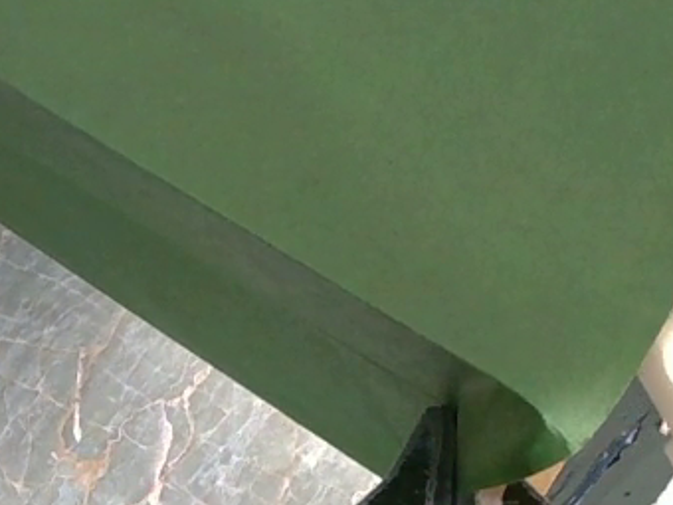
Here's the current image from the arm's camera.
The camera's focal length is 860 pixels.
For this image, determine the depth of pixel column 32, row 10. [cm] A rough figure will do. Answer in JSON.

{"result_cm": 12}

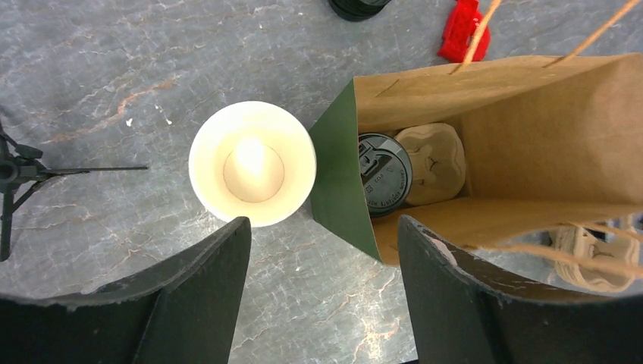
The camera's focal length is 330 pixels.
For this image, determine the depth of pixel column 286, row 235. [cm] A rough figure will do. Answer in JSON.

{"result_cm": 45}

